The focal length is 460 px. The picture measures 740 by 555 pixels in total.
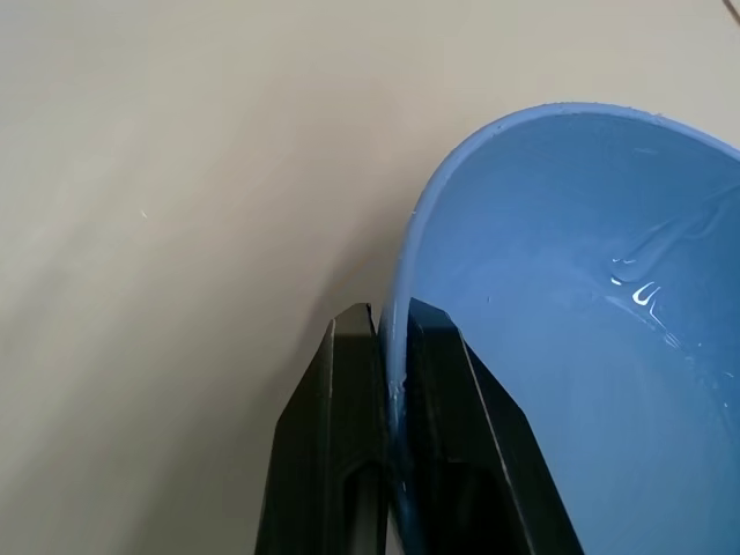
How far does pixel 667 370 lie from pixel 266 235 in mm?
131

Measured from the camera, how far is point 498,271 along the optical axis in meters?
0.132

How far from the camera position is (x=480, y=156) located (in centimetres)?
8.9

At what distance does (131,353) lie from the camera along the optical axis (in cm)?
11.4

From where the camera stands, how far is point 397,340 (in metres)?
0.069

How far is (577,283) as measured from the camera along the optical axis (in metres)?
0.141

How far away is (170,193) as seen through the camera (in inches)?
5.32

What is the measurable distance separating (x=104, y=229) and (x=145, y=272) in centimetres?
1.8

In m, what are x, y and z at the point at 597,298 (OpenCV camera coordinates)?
(0.074, 0.007, 0.143)

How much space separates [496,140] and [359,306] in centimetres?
4.2

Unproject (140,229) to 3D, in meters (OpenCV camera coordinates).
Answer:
(-0.062, -0.013, 0.128)

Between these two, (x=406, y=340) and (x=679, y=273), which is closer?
(x=406, y=340)

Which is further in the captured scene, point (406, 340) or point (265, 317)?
point (265, 317)

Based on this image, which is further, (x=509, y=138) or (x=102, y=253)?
(x=102, y=253)

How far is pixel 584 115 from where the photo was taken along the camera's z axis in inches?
3.87

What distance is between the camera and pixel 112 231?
0.127 m

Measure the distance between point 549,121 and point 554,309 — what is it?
0.207 feet

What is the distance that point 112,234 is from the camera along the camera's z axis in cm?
12.6

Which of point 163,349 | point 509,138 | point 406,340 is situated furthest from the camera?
point 163,349

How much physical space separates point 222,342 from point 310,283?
2.9cm

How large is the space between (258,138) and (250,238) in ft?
0.124

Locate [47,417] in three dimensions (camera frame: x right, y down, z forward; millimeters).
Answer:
(-75, 34, 108)

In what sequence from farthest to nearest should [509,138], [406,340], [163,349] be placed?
[163,349]
[509,138]
[406,340]
